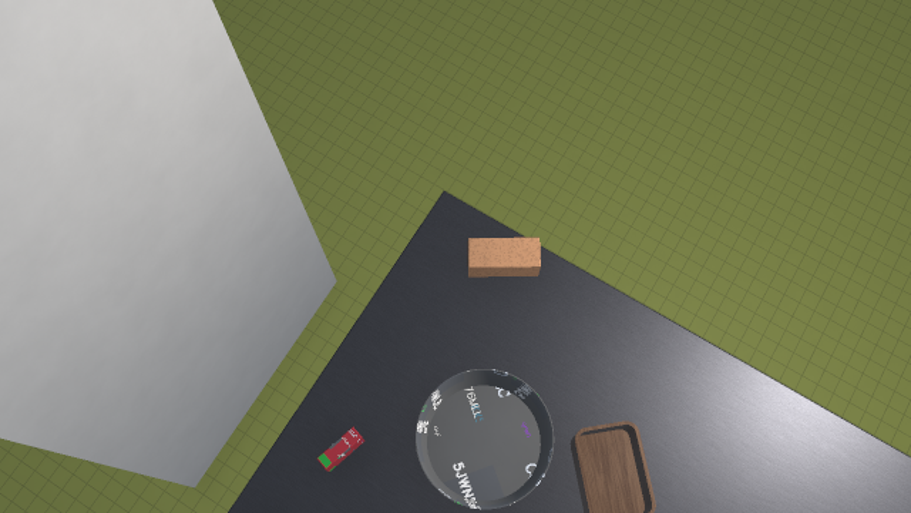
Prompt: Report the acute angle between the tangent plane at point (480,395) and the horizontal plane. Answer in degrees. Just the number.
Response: 0

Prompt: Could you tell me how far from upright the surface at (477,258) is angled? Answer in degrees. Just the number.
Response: 89

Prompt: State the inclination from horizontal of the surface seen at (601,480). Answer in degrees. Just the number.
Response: 0

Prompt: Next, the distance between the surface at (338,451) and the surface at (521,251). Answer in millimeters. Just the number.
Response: 301

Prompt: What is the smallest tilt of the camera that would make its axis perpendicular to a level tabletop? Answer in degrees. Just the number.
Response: 19

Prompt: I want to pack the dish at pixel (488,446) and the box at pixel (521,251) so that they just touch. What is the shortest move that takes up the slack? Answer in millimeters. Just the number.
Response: 120

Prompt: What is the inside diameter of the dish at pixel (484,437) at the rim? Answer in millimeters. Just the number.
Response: 144

